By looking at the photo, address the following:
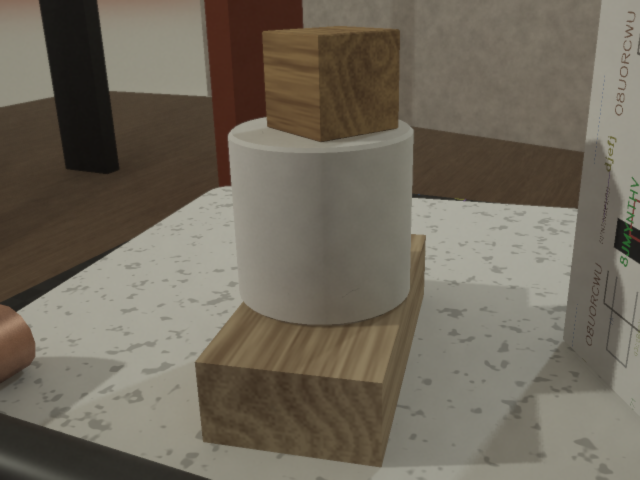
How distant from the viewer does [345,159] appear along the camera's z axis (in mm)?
206

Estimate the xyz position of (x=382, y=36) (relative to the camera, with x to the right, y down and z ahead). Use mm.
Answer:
(20, -64, 213)

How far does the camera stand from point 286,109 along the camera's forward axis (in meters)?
0.22

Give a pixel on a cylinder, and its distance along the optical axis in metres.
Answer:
[322, 223], 0.212 metres

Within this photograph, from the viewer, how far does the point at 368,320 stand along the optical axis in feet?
0.75

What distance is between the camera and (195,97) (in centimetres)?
540.2

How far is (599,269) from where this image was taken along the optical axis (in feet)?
0.79

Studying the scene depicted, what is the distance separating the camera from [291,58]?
214 millimetres

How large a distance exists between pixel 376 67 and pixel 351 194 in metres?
0.04

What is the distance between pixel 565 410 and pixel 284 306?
10.0 cm

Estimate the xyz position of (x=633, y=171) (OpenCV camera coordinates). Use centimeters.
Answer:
(9.9, -2.2, 21.6)

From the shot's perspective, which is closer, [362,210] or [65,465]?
[65,465]

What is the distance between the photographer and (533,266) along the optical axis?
342 millimetres

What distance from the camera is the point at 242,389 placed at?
0.21 meters

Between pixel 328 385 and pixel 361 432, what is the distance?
0.058ft

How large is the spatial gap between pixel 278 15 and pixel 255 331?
8.453 feet

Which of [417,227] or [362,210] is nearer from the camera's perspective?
[362,210]
